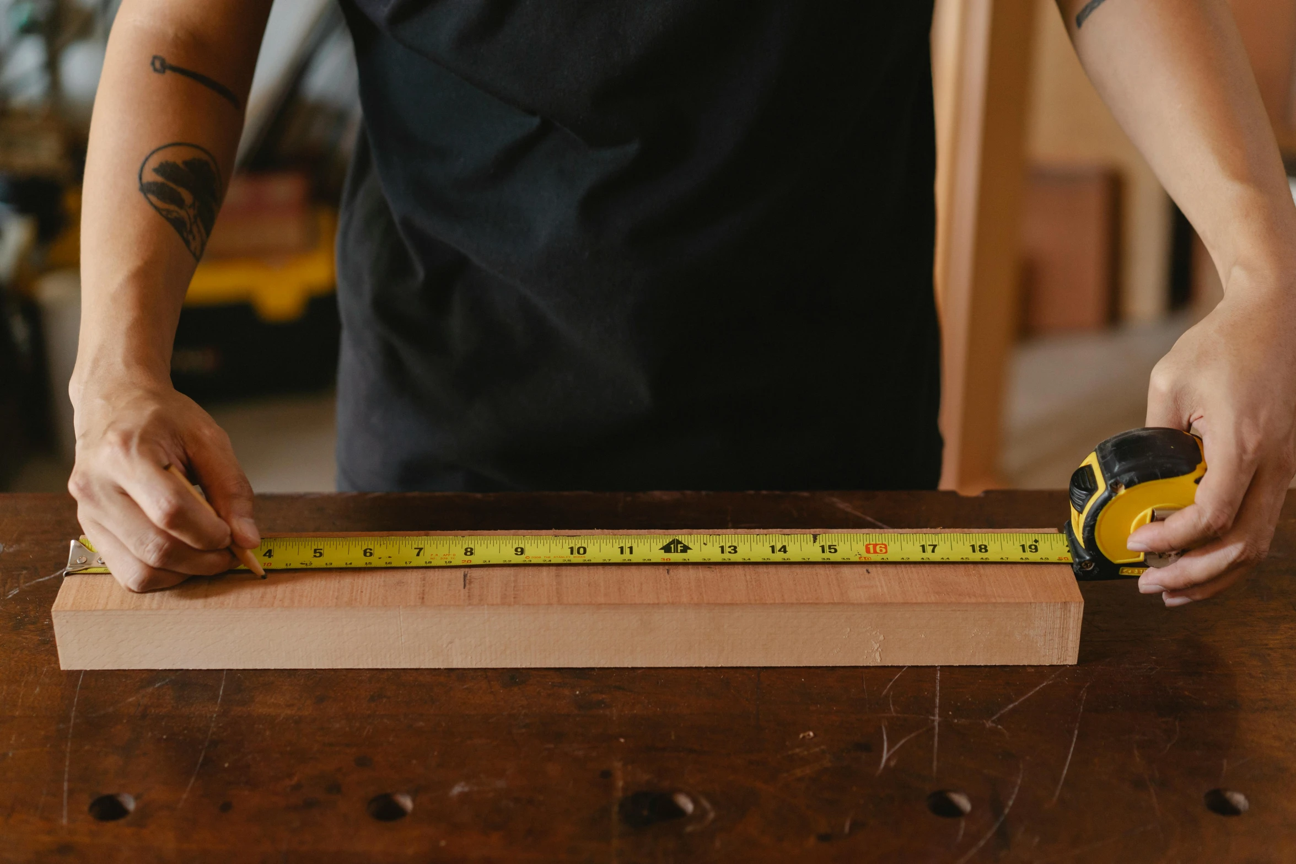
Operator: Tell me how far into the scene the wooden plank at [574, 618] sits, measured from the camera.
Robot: The camera is 75.7 cm from the wooden plank at [574, 618].
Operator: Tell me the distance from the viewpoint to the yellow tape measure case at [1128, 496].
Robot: It's 74.6 cm away.
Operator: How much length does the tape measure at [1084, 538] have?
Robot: About 57.3 cm.
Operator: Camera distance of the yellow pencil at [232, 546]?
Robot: Close to 77.4 cm.
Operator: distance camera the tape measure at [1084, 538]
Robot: Close to 76.9 cm.
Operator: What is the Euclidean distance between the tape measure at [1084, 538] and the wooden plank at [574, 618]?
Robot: I get 25.4 cm.
